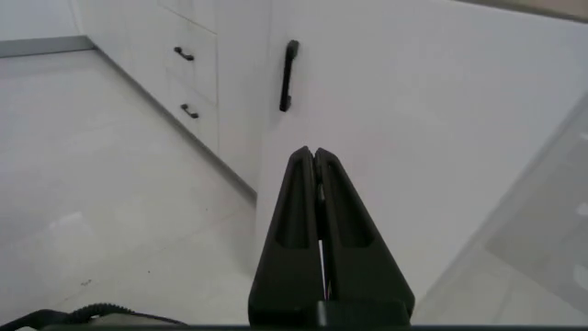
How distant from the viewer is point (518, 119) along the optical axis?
360 mm

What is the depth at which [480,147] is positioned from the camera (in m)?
0.401

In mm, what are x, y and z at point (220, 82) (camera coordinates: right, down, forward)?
(-225, -268, 939)

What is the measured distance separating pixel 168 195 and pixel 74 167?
409 millimetres

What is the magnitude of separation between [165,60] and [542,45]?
1282 millimetres

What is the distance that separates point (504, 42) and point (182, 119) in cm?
126.4

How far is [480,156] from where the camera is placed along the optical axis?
0.406 metres

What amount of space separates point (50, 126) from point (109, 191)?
0.565m

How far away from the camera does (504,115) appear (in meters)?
0.368

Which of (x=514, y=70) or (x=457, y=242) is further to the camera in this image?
(x=457, y=242)

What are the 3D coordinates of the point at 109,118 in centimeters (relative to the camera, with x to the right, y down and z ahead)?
(-85.7, -23.3, 139.5)

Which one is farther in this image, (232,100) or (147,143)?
(147,143)

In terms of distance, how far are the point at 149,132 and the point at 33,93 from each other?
0.740 metres

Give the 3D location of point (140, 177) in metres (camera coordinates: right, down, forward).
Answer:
(-0.568, 0.038, 1.114)

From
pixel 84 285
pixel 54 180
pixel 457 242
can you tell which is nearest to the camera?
pixel 457 242

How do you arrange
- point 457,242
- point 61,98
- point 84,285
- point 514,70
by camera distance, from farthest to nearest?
point 61,98
point 84,285
point 457,242
point 514,70

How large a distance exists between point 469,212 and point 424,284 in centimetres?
18.0

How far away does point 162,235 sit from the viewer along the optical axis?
929mm

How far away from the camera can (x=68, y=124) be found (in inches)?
52.44

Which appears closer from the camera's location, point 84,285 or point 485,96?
point 485,96

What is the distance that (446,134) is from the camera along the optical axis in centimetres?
42.2

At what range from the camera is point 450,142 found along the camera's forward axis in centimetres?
42.4

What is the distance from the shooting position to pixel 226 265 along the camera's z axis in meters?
0.874
